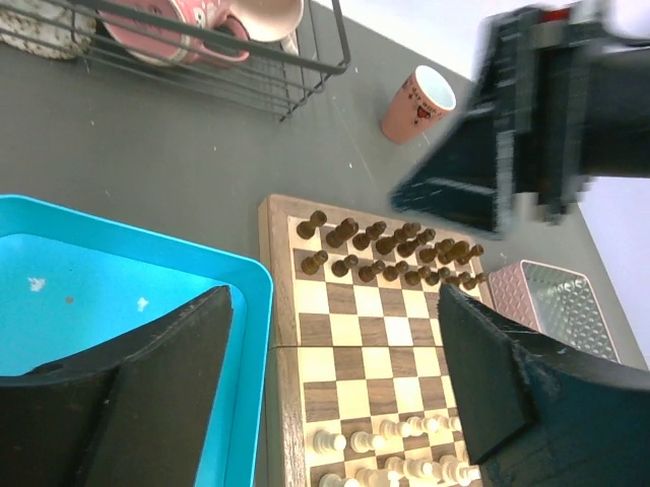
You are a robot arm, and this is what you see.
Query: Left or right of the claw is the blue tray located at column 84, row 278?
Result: Left
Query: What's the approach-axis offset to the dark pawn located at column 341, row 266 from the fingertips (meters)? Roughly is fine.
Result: Around 0.14 meters
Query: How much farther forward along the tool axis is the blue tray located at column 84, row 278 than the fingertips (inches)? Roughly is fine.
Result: Around 3 inches
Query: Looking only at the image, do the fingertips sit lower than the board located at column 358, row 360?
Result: No
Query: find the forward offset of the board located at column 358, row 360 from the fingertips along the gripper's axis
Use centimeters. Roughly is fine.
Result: Around 6 centimeters
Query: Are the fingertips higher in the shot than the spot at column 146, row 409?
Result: Yes
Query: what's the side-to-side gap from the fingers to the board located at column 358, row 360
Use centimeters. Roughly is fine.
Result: Right 2 centimeters
